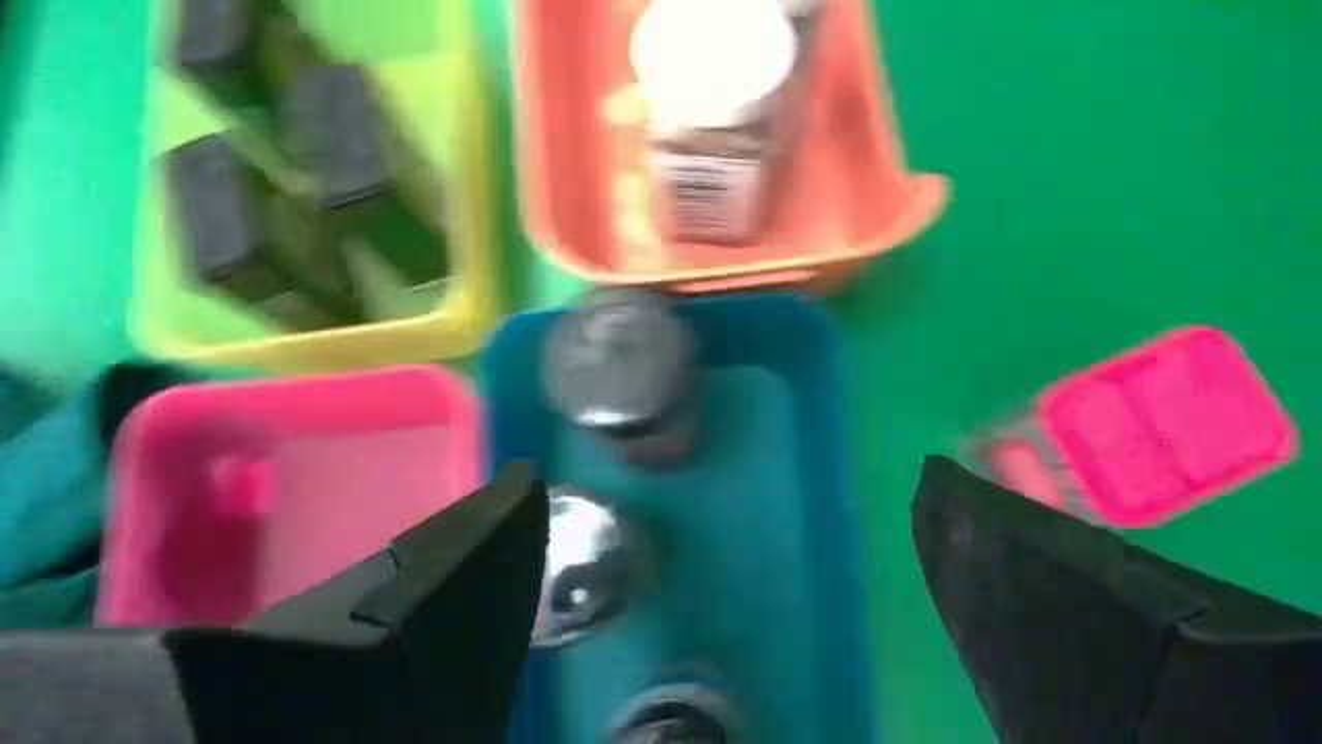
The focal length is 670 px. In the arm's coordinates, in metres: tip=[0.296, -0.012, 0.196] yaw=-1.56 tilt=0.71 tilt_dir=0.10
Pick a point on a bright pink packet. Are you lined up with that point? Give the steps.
Bright pink packet: at (1157, 422)
Where the gripper would land if lowered straight down: (727, 580)
Gap right in the picture ~ 0.134 m
Gap up in the picture ~ 0.040 m
Picture right, in the arm's axes = (cos(yaw), sin(yaw)) = (cos(-1.56), sin(-1.56)) = (0.011, -1.000)
Picture up, in the arm's axes = (-sin(yaw), cos(yaw)) = (1.000, 0.011)
Move = gap right * picture right + gap up * picture up = 0.134 * (0.011, -1.000) + 0.040 * (1.000, 0.011) = (0.041, -0.134) m
New position = tip + move = (0.296, -0.012) + (0.041, -0.134) = (0.337, -0.146) m
Length of the move = sqrt(0.041**2 + (-0.134)**2) = 0.140 m
Lined up (within 0.02 m)? 0.140 >= 0.02, so no
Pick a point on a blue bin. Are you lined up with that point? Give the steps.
Blue bin: at (796, 515)
Where the gripper would land if lowered straight down: (727, 580)
Gap right in the picture ~ 0.030 m
Gap up in the picture ~ 0.026 m
Picture right, in the arm's axes = (cos(yaw), sin(yaw)) = (cos(-1.56), sin(-1.56)) = (0.011, -1.000)
Picture up, in the arm's axes = (-sin(yaw), cos(yaw)) = (1.000, 0.011)
Move = gap right * picture right + gap up * picture up = 0.030 * (0.011, -1.000) + 0.026 * (1.000, 0.011) = (0.026, -0.030) m
New position = tip + move = (0.296, -0.012) + (0.026, -0.030) = (0.322, -0.042) m
Length of the move = sqrt(0.026**2 + (-0.030)**2) = 0.040 m
Lined up (within 0.02 m)? 0.040 >= 0.02, so no
